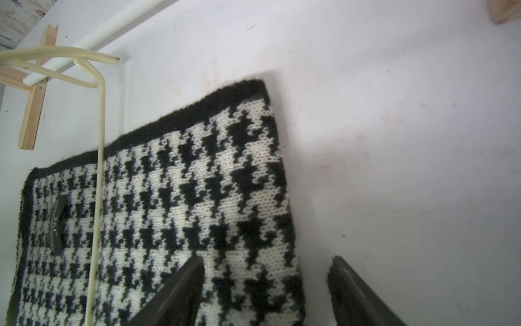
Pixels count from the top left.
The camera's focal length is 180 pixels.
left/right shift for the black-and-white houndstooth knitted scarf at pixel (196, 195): left 43 millimeters
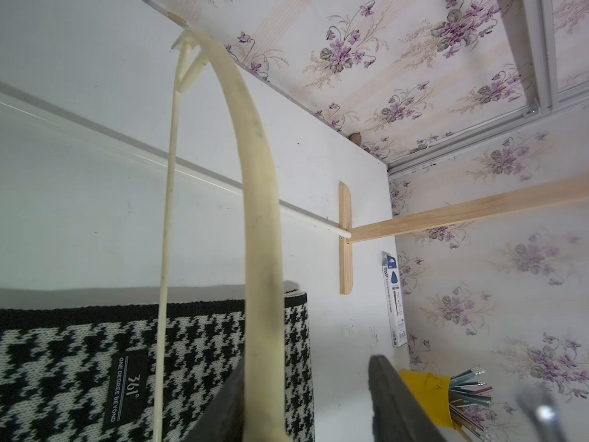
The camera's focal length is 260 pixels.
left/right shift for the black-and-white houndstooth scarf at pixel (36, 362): left 215 millimeters
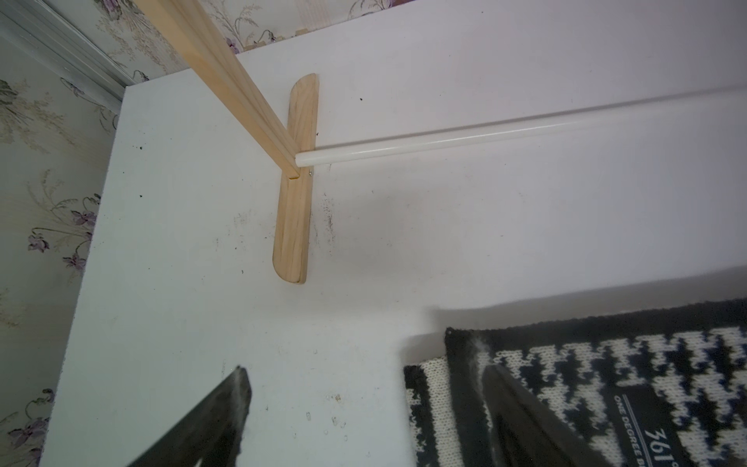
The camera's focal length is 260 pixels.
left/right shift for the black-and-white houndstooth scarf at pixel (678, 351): right 190 millimeters
